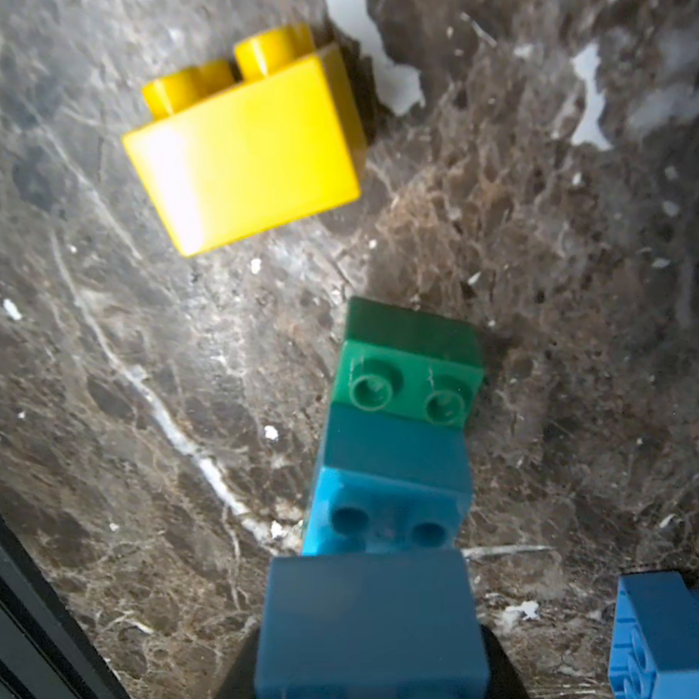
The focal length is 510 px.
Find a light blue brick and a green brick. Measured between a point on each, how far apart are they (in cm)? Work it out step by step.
Light blue brick: pixel (389, 487), depth ~ 10.1 cm
Green brick: pixel (405, 367), depth ~ 10.8 cm
Gap across the image ~ 2.2 cm
Depth gap = 10.8 - 10.1 = 0.7 cm
Straight-line distance = sqrt(gap across the image**2 + depth gap**2) = sqrt(2.2**2 + 0.7**2) = 2.3 cm
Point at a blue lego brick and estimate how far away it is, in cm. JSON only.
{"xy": [368, 620], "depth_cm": 7.4}
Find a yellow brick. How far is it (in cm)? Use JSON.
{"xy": [247, 140], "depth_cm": 7.5}
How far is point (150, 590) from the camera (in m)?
0.189
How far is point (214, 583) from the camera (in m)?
0.185
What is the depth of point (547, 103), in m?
0.099
